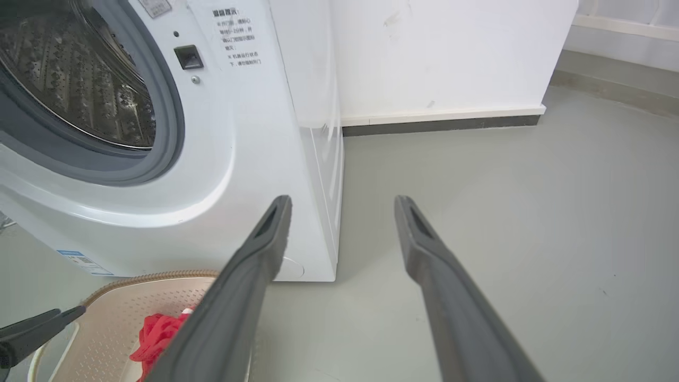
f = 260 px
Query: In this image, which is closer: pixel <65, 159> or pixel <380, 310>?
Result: pixel <65, 159>
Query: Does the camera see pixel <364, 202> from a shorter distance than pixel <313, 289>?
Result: no
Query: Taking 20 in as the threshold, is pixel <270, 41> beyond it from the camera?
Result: no
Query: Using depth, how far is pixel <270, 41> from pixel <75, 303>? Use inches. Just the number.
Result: 31
